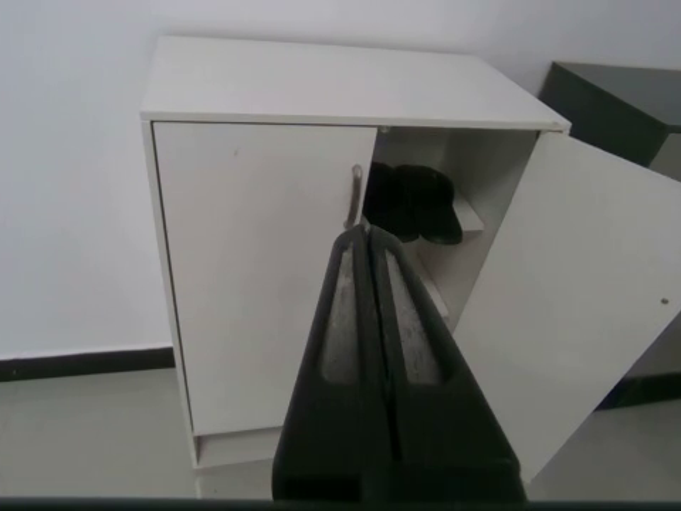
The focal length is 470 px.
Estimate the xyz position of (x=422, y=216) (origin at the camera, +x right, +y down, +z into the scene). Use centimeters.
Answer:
(11.8, -5.7, 68.7)

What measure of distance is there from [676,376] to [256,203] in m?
1.14

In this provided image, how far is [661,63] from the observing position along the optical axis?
0.84 metres

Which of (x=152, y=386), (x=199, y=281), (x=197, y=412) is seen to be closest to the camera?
(x=199, y=281)

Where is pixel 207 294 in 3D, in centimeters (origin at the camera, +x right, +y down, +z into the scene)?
(-16.6, 4.9, 57.2)

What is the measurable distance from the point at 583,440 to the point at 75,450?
108.4 cm

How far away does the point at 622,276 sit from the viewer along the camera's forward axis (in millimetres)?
566

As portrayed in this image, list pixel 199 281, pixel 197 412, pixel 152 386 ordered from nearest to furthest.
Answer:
pixel 199 281 → pixel 197 412 → pixel 152 386

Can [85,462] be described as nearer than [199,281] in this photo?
No

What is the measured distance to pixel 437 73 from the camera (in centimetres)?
62.7

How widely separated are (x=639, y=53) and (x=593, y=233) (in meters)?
0.46

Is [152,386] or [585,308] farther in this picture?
[152,386]

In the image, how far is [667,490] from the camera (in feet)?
3.28

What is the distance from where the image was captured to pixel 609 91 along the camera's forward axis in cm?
68.1

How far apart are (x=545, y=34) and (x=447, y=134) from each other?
21.2cm

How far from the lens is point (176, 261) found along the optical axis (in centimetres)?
52.6

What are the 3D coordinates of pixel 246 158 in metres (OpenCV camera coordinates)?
(-0.097, -0.099, 0.469)

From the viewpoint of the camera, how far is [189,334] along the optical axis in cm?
60.8

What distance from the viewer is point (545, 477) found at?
0.97 meters

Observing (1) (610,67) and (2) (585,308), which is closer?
(2) (585,308)

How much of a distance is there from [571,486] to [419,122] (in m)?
0.89

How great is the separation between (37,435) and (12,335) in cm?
20.2

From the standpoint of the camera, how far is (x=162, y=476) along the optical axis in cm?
86.3
